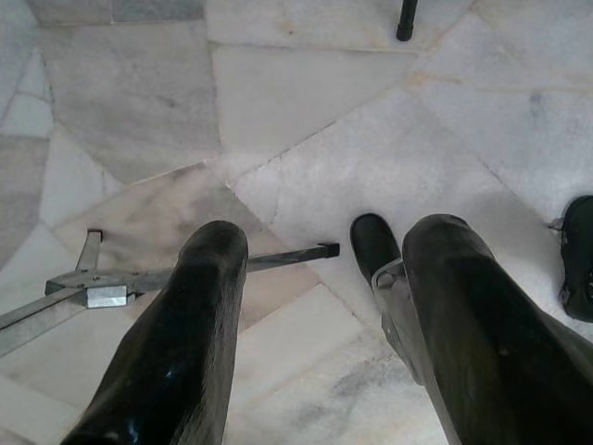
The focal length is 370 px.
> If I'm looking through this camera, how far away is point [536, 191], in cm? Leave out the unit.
58.0
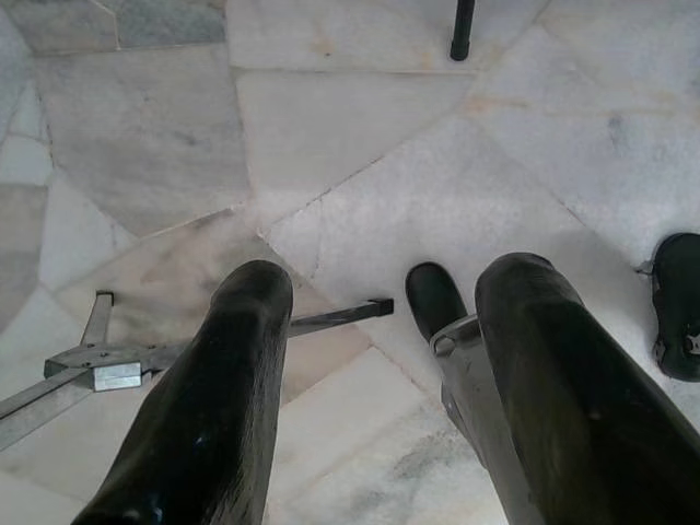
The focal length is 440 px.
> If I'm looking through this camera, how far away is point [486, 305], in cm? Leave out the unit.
9.7
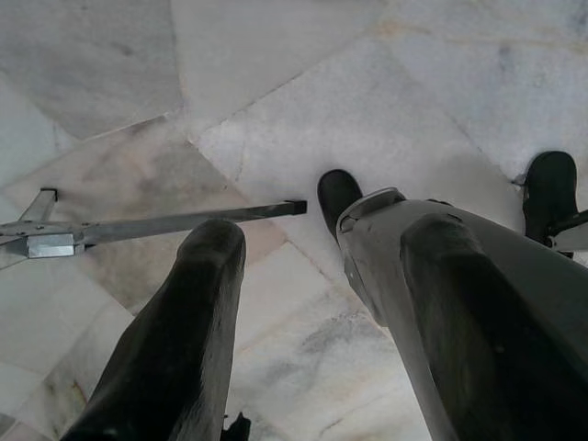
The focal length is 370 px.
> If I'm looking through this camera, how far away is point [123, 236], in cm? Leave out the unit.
38.3
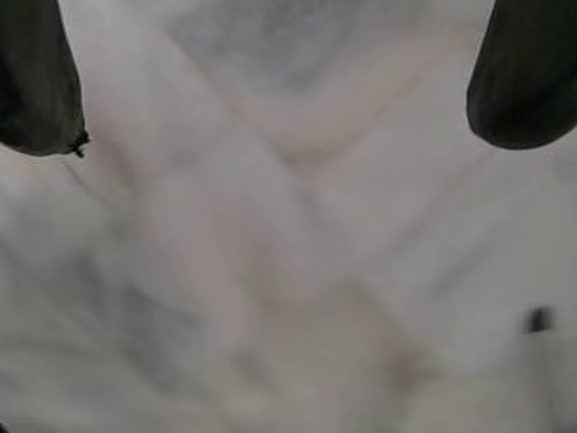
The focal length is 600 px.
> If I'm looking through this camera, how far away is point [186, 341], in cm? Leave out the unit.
86.5
